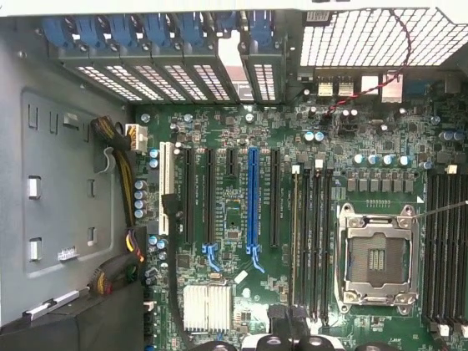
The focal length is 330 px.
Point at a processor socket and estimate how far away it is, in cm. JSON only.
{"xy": [379, 244], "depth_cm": 30.3}
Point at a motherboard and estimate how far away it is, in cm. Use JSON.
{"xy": [336, 213], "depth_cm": 30.6}
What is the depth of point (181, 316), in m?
0.319
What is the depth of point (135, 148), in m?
0.292
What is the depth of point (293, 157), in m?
0.307
